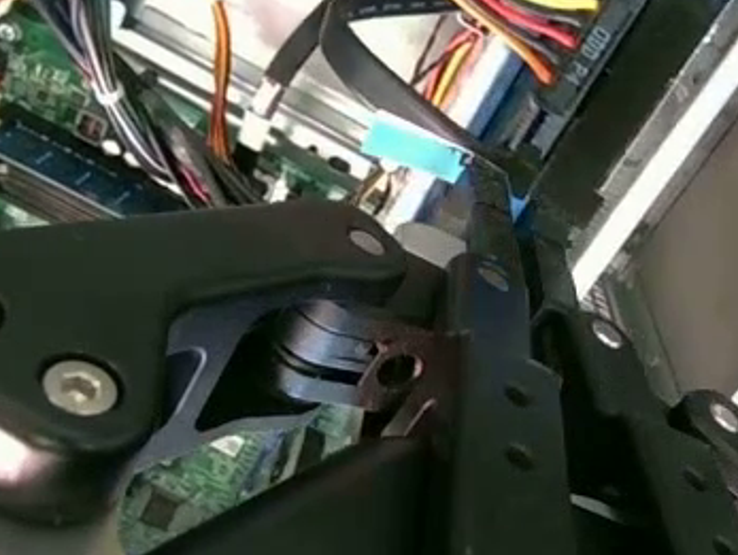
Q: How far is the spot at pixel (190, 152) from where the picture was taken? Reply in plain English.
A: Its depth is about 10.3 inches.
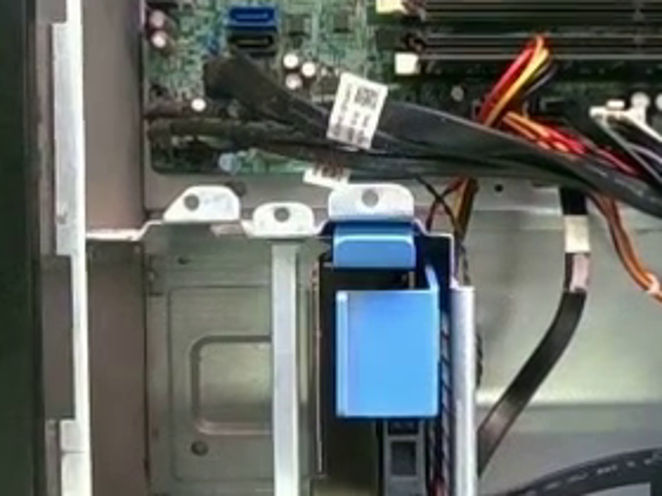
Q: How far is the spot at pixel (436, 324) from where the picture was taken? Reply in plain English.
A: Its depth is about 7.6 inches.
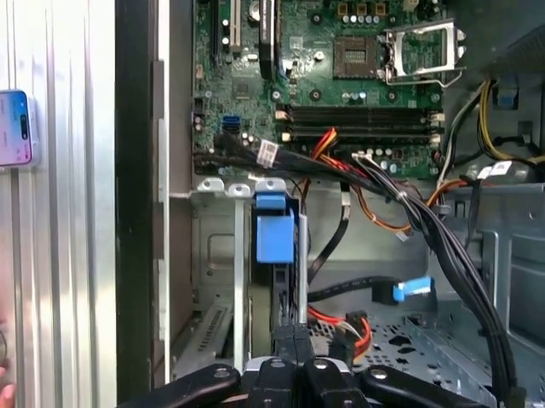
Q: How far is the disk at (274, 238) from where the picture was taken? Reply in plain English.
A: Its depth is about 7.6 inches.
